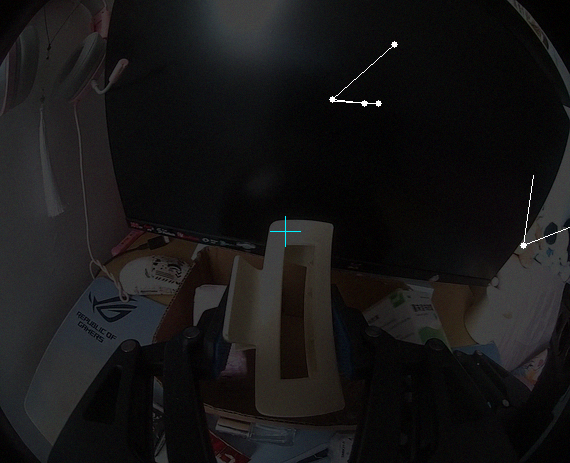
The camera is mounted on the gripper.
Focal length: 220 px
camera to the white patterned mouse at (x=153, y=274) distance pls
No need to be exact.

0.26 metres

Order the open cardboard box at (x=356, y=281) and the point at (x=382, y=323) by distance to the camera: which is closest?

The point at (x=382, y=323)

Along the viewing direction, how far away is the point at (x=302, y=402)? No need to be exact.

0.07 metres

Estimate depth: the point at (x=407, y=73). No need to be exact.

0.12 metres

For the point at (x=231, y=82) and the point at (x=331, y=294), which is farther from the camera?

The point at (x=231, y=82)

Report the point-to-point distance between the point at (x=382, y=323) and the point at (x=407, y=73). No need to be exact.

0.19 metres

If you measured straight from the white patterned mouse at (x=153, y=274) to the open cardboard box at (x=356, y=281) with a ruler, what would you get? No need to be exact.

0.26 metres

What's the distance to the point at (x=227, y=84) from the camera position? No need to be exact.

0.14 metres

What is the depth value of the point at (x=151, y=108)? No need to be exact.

0.15 metres

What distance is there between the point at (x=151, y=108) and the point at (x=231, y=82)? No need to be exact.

0.08 metres

